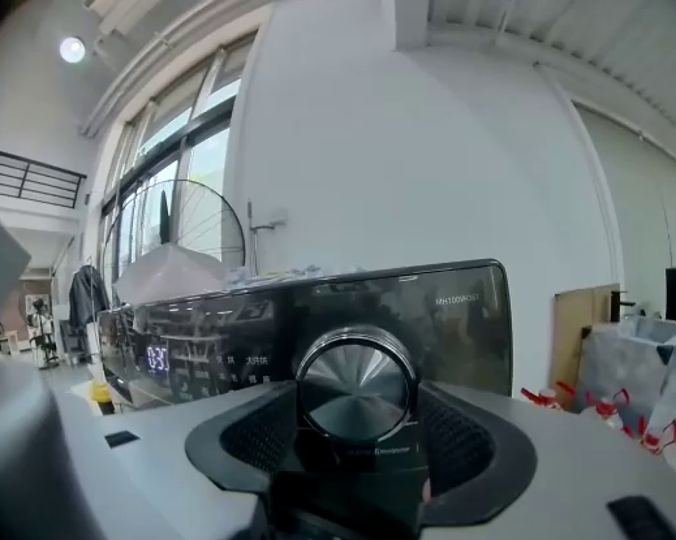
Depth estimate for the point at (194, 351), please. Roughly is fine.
5 inches.
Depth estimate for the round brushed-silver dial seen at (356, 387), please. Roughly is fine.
3 inches.
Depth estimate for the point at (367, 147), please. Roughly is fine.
35 inches.
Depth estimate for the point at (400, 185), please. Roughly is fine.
33 inches.
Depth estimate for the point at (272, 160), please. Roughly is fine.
39 inches.
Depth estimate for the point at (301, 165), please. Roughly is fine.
37 inches.
